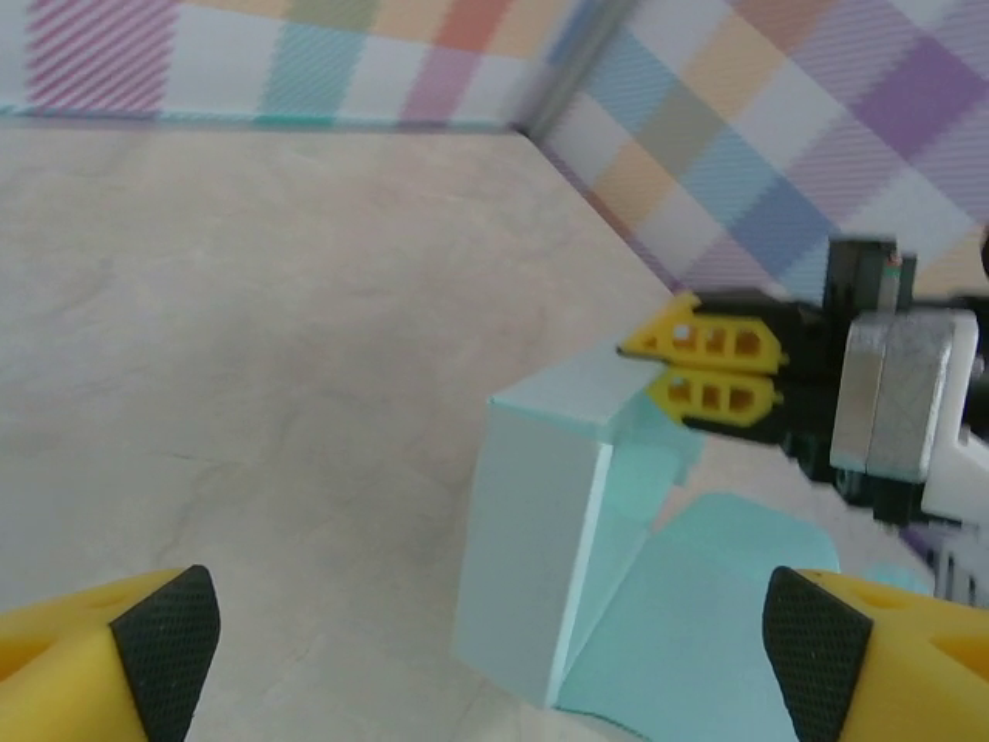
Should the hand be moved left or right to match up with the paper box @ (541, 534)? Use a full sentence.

To grasp the paper box @ (541, 534), the jaws have to slide right.

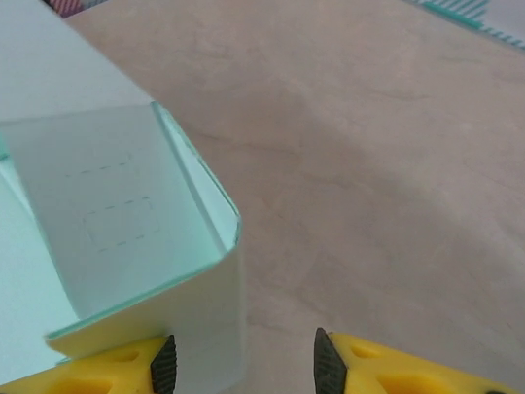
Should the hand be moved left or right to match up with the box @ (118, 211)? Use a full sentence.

To grasp the box @ (118, 211), the jaws have to slide left.

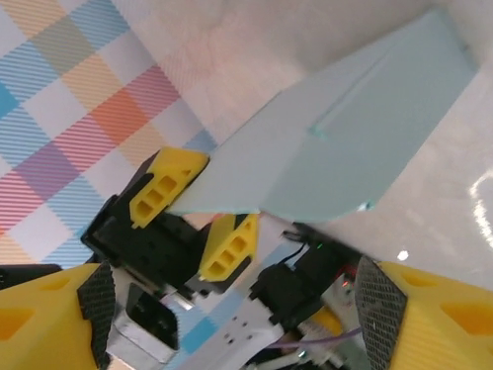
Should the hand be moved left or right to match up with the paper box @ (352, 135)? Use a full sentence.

To grasp the paper box, the jaws have to slide right.

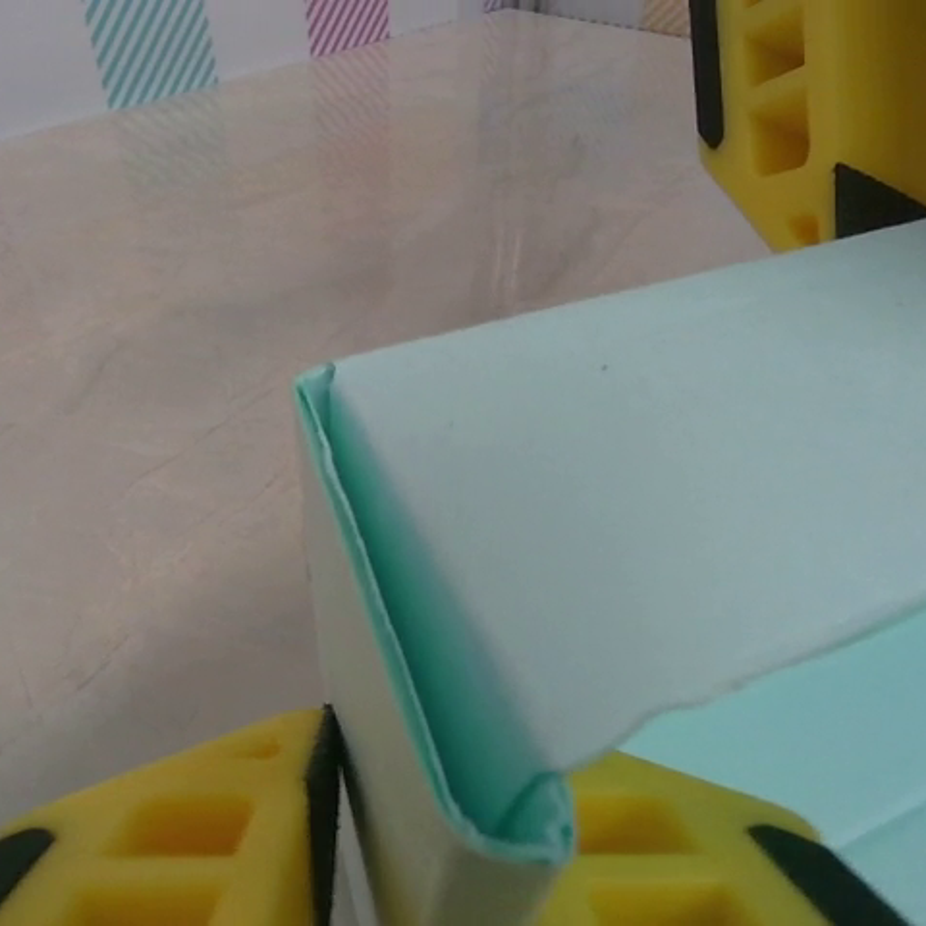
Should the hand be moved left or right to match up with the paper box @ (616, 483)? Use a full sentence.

To grasp the paper box @ (616, 483), the jaws have to slide right.

